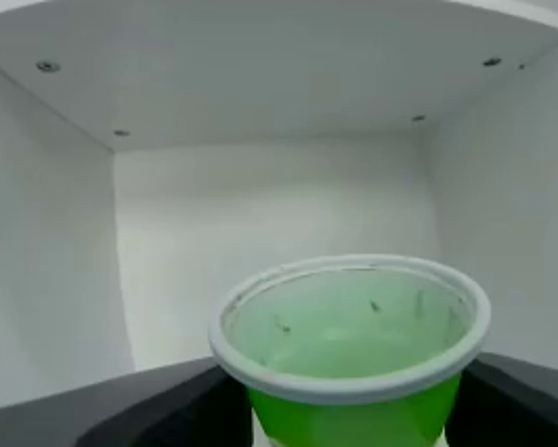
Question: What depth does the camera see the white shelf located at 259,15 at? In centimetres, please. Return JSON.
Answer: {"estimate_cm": 15.2}

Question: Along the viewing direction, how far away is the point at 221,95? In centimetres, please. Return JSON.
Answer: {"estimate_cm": 24.7}

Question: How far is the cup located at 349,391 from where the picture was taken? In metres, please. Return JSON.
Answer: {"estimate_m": 0.054}

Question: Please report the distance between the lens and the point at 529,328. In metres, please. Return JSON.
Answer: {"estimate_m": 0.226}

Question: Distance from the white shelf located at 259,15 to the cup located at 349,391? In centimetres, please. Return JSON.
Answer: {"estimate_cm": 17.4}

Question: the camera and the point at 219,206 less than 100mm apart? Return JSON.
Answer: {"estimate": false}

